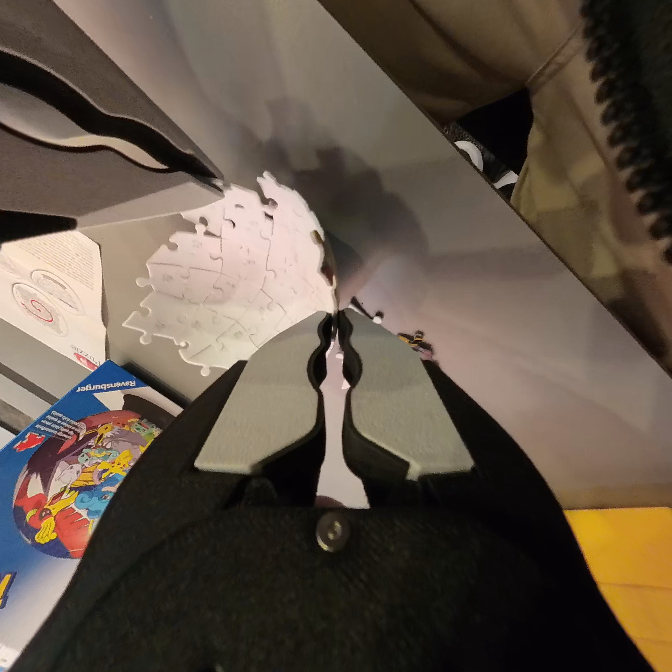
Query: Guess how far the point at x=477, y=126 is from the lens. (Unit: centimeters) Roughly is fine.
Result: Around 24 centimeters
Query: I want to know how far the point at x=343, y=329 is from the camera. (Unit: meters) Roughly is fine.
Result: Around 0.12 meters
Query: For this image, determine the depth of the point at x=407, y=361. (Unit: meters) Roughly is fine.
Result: Around 0.09 meters
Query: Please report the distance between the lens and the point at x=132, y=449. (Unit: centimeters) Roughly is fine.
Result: Around 27 centimeters
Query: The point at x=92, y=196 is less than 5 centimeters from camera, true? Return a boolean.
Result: False
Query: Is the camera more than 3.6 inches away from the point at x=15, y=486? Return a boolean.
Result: True
